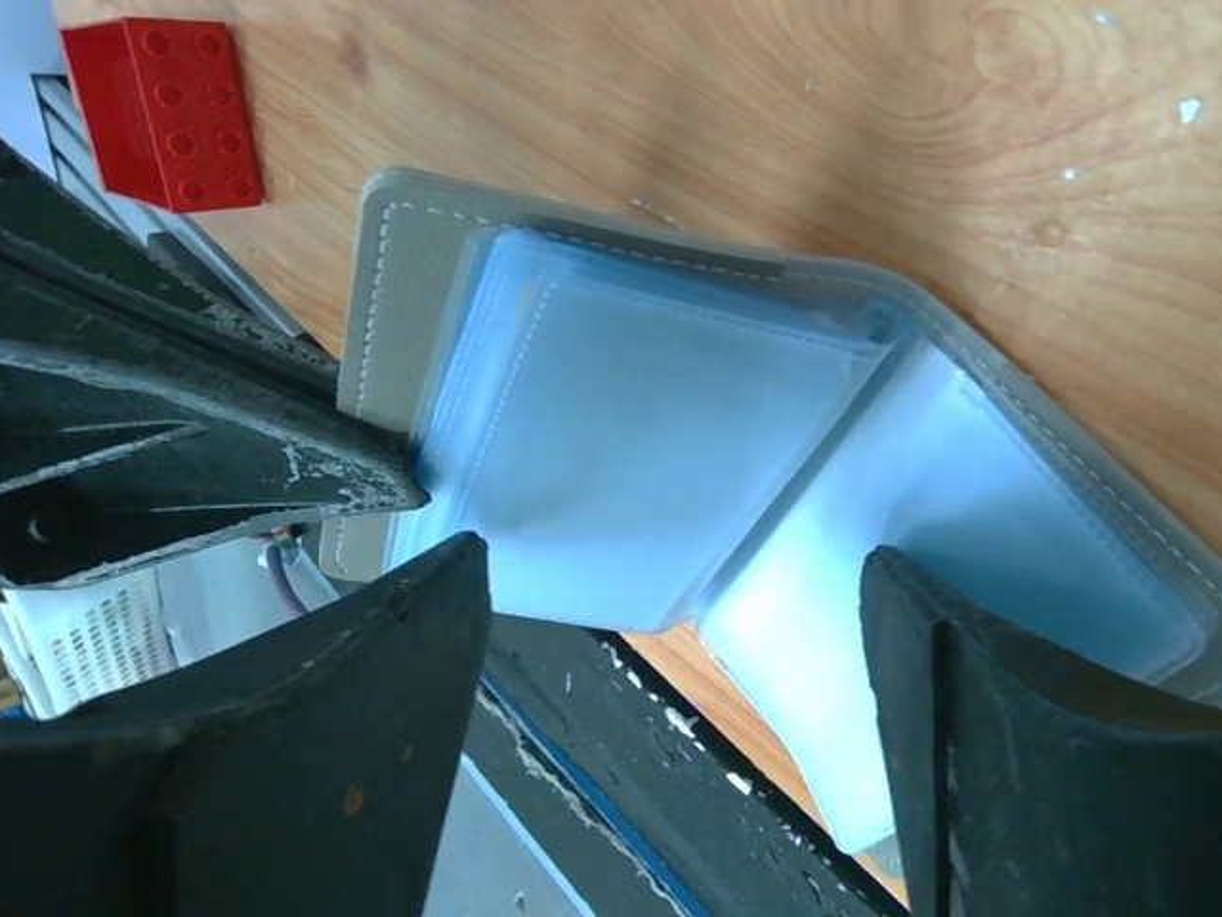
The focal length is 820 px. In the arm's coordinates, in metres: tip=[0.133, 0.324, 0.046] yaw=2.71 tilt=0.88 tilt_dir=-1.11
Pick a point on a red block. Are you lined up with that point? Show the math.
Red block: at (155, 67)
Where the gripper would land if lowered straight down: (703, 538)
Error right in the image ≈ -0.253 m
Error up in the image ≈ 0.097 m
Image right, in the arm's axes = (cos(yaw), sin(yaw)) = (cos(2.71), sin(2.71)) = (-0.908, 0.418)
Image up, in the arm's axes = (-sin(yaw), cos(yaw)) = (-0.418, -0.908)
Move = error right × image right + error up × image up = -0.253 × (-0.908, 0.418) + 0.097 × (-0.418, -0.908) = (0.189, -0.194) m
New position = tip + move = (0.133, 0.324) + (0.189, -0.194) = (0.322, 0.130) m
Length of the move = √(0.189² + (-0.194)²) = 0.271 m
Lined up (within 0.02 m)? 0.271 ≥ 0.02, so no
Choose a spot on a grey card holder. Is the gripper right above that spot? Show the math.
Grey card holder: at (699, 415)
Where the gripper would land if lowered straight down: (703, 538)
Error right in the image ≈ 0.009 m
Error up in the image ≈ 0.028 m
Image right, in the arm's axes = (cos(yaw), sin(yaw)) = (cos(2.71), sin(2.71)) = (-0.908, 0.418)
Image up, in the arm's axes = (-sin(yaw), cos(yaw)) = (-0.418, -0.908)
Move = error right × image right + error up × image up = 0.009 × (-0.908, 0.418) + 0.028 × (-0.418, -0.908) = (-0.020, -0.022) m
New position = tip + move = (0.133, 0.324) + (-0.020, -0.022) = (0.113, 0.302) m
Length of the move = √((-0.020)² + (-0.022)²) = 0.030 m
Lined up (within 0.02 m)? 0.030 ≥ 0.02, so no
